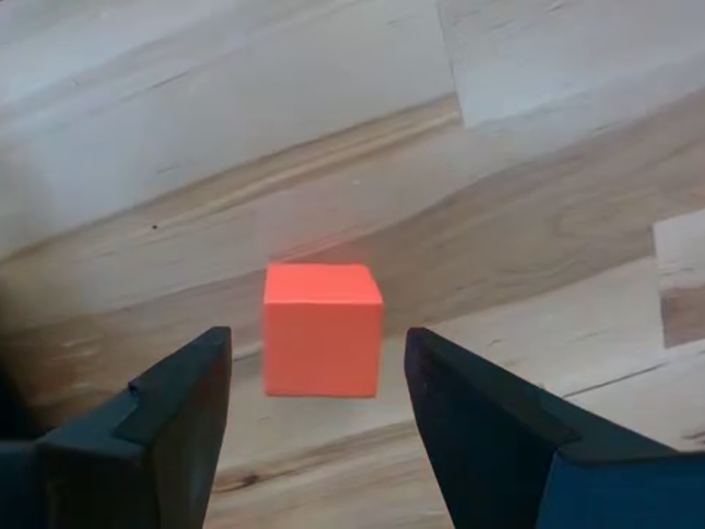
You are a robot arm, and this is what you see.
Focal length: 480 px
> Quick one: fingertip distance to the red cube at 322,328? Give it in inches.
0.4 inches
